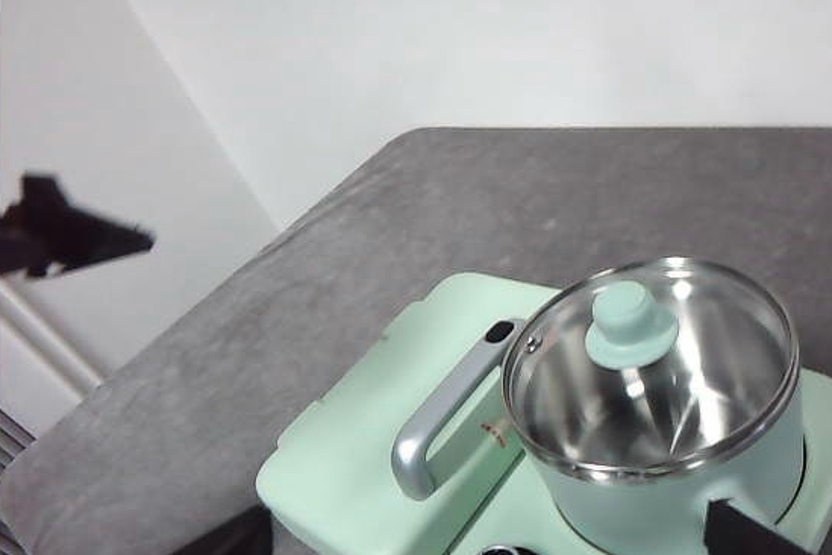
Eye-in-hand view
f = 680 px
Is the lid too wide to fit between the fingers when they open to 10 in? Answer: No.
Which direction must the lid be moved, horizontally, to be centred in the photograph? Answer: Left.
